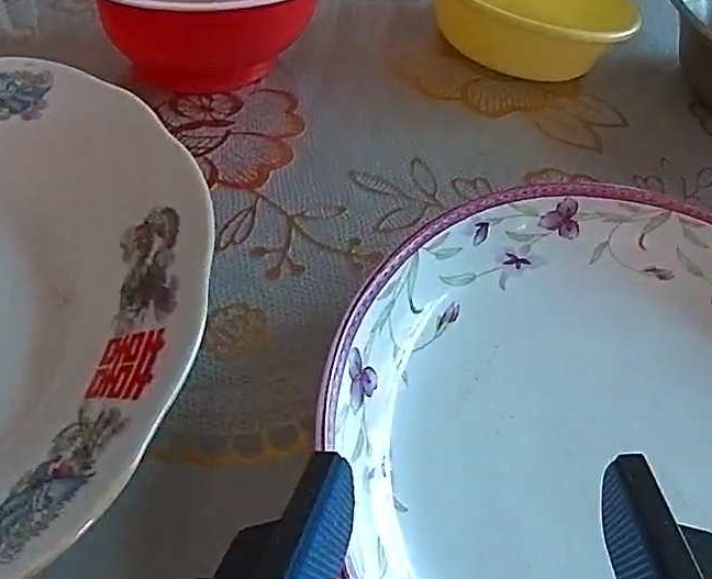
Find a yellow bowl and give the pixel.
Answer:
[531,8]

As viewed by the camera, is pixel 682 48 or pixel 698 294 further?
pixel 682 48

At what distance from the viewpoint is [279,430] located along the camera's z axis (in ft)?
0.60

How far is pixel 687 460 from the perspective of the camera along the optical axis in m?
0.18

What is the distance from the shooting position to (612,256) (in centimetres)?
22.4

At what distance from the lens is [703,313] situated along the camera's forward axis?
0.714 ft

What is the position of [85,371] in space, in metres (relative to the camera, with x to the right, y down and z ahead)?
(-0.069, 0.020, 0.160)

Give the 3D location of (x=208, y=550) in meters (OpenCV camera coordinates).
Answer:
(-0.039, 0.064, 0.157)

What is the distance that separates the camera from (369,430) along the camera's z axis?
6.73 inches

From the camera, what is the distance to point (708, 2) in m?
0.34

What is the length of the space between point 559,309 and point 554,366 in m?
0.02

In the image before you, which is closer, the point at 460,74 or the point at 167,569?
the point at 167,569

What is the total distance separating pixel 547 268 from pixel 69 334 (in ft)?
0.50

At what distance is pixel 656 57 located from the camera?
0.36 meters

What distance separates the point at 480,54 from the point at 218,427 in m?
0.22

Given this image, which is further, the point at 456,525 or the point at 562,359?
the point at 562,359

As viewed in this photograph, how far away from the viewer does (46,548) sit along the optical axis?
0.12m

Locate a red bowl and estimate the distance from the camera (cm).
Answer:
[207,8], 22.3 cm

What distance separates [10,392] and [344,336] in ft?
0.32
